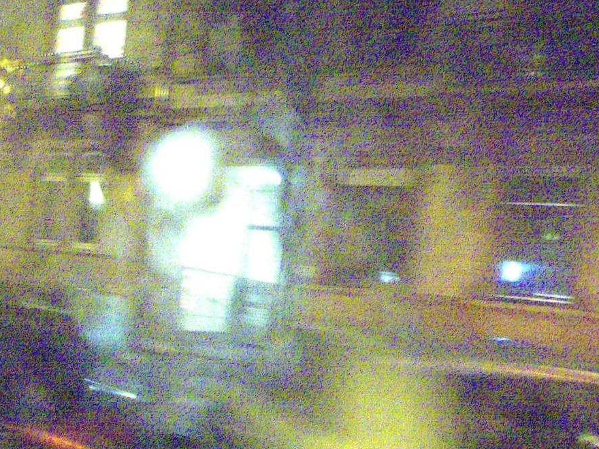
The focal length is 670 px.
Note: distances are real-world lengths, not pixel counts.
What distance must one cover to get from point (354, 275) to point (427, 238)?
3284 mm

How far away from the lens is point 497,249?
1099 centimetres

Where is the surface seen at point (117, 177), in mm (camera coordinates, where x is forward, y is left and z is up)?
(14085, 3870, 964)

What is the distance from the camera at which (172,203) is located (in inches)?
537

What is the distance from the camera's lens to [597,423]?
252 cm

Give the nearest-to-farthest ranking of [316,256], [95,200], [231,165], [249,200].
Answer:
[316,256]
[231,165]
[249,200]
[95,200]

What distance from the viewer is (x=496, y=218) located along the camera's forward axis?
11.0 meters

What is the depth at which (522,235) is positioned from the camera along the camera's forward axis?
52.6ft

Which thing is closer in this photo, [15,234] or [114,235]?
[114,235]

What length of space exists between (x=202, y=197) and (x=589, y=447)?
1248 cm

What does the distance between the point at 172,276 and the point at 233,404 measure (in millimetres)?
9794

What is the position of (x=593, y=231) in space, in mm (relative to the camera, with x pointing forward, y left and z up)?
(10436, -4156, -142)

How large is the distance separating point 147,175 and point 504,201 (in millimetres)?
6847

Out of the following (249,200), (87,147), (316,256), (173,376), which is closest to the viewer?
(173,376)

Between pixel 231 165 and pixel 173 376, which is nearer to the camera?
pixel 173 376

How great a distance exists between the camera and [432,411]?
2.13 meters

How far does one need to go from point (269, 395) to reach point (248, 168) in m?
10.2

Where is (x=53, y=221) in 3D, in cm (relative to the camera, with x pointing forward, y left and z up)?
(1797, 679, 12)

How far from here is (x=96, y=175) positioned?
48.1ft

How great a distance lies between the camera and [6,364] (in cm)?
289

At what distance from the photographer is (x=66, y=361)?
9.20 ft

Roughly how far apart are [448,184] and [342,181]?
1947 millimetres

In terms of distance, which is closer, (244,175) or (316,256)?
(316,256)
